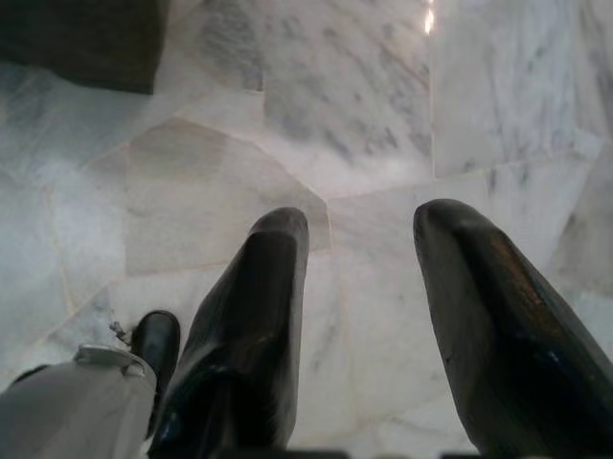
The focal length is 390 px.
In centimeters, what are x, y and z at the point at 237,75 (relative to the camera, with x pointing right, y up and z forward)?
(-12.0, 25.7, 67.4)

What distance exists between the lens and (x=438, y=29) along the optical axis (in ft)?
2.538

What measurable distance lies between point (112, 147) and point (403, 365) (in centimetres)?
62.9

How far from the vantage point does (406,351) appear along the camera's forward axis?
705mm

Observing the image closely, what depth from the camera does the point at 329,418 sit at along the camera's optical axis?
26.45 inches

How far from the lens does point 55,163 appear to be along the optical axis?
0.609 meters

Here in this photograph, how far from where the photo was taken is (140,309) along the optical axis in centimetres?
61.5

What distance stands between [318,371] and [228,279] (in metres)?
0.654

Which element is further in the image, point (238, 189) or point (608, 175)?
point (608, 175)

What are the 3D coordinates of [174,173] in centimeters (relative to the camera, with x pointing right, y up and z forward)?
(-21.8, 8.1, 64.2)

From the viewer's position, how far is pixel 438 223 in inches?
3.35

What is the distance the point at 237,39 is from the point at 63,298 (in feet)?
1.691

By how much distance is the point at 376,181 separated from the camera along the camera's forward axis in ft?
2.350

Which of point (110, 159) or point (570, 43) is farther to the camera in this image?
point (570, 43)

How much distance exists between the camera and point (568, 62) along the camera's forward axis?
823mm

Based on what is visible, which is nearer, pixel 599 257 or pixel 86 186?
pixel 86 186

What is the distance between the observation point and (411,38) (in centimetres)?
75.7

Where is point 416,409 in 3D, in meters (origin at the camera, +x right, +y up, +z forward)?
(0.202, -0.344, 0.702)

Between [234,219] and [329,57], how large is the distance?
0.345 meters

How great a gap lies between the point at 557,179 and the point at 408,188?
0.354m

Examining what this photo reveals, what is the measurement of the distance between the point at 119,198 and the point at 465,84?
68.7cm
